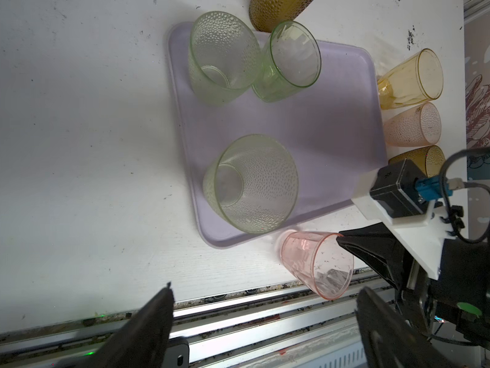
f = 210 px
<question>My fingers vs the tray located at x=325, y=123: how far apart, left to right? (in inches) Just the number. Positive means right.</question>
<answer>4</answer>
<question>What distance is the tray from the camera at? (in inches) Just the number.</question>
<answer>14</answer>
